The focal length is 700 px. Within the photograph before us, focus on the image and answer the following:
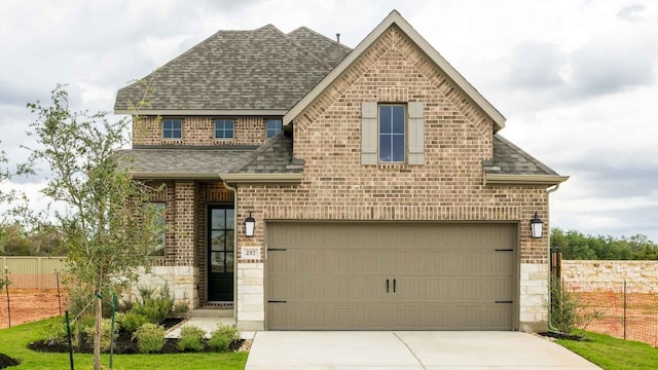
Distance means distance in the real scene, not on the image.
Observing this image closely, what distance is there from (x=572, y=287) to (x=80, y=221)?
24.7 metres

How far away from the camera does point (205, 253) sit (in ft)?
61.5

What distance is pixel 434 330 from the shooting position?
49.6ft

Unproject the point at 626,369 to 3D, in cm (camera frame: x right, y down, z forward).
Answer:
(473, 293, 1111)

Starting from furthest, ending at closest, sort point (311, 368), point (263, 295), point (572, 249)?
1. point (572, 249)
2. point (263, 295)
3. point (311, 368)

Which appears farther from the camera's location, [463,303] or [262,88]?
[262,88]

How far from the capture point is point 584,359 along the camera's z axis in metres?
12.0

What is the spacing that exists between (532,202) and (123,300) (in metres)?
10.2

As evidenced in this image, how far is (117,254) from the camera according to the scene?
10078 millimetres

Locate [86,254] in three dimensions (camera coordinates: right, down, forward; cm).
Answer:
(-350, 100, 1009)

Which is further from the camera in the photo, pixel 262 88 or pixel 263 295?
pixel 262 88

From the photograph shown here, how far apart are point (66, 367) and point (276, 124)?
37.1 feet

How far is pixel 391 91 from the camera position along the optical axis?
1503cm

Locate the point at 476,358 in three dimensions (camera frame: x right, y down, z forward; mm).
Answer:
(2504, 2941, 11867)

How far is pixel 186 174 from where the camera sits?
693 inches

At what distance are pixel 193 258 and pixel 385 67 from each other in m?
7.12

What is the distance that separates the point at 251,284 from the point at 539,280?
243 inches

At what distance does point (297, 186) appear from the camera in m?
14.9

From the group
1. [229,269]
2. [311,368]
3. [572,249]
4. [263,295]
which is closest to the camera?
[311,368]

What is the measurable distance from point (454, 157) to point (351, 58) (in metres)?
3.09

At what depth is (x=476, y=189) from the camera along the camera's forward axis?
15.0m

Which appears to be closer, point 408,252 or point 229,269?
point 408,252

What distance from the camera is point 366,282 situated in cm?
1519
